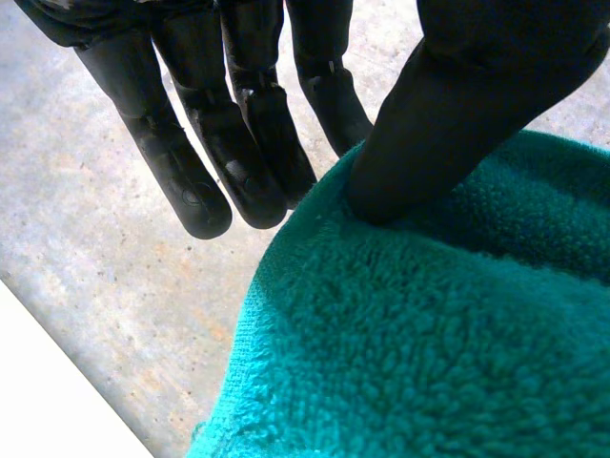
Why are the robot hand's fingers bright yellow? The robot hand's fingers are not yellow; they are black.
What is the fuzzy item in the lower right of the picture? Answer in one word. Towel
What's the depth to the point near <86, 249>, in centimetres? 74.1 cm
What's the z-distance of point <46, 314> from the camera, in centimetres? 71.9 cm
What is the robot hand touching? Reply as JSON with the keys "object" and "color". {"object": "towel", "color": "teal"}
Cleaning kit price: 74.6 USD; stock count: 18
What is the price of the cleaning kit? The cleaning kit costs 74.6 USD.
